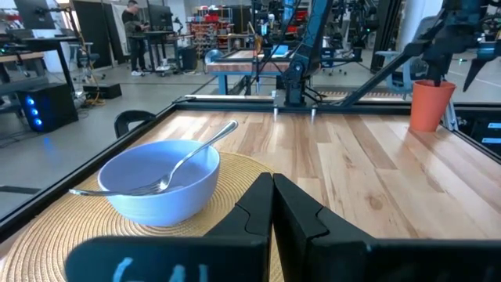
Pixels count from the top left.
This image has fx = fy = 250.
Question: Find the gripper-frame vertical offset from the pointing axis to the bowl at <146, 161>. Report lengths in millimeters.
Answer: 108 millimetres down

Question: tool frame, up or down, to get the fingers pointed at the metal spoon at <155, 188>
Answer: down

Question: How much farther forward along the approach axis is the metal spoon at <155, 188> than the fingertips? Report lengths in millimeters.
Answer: 228 millimetres

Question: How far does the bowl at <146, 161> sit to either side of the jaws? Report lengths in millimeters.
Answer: 179 millimetres to the left

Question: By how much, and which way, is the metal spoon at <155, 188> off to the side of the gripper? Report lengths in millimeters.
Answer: 153 millimetres to the left

